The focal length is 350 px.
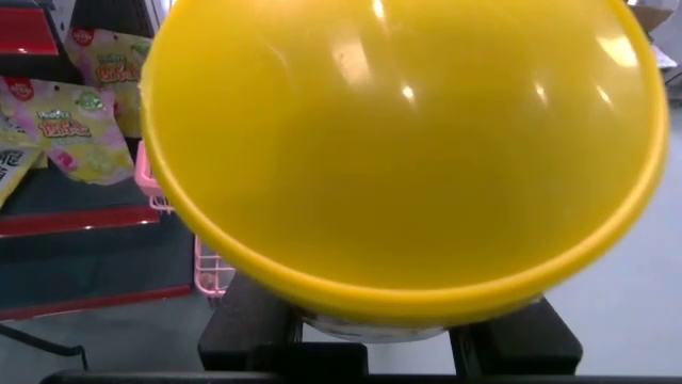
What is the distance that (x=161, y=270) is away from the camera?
0.993 meters

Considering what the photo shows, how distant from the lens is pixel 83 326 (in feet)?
3.196

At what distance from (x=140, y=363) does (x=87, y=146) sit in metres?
0.661

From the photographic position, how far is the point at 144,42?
0.649 meters

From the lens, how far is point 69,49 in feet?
2.069

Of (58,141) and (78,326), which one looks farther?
(78,326)

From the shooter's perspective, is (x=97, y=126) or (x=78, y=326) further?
(x=78, y=326)

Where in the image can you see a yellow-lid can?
(394,149)

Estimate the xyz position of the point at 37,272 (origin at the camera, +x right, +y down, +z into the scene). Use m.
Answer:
(-0.795, 0.208, 0.931)

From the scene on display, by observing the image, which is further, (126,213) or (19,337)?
(19,337)

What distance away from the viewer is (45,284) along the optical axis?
0.924 meters

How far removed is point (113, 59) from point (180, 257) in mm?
572

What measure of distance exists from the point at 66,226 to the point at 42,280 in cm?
40.3

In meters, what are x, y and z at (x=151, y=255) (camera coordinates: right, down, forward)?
(-0.535, 0.177, 1.005)

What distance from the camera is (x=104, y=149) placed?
2.042ft

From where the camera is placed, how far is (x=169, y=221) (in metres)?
1.052

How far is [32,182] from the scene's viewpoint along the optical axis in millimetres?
662

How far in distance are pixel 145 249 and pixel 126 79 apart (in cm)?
52.8
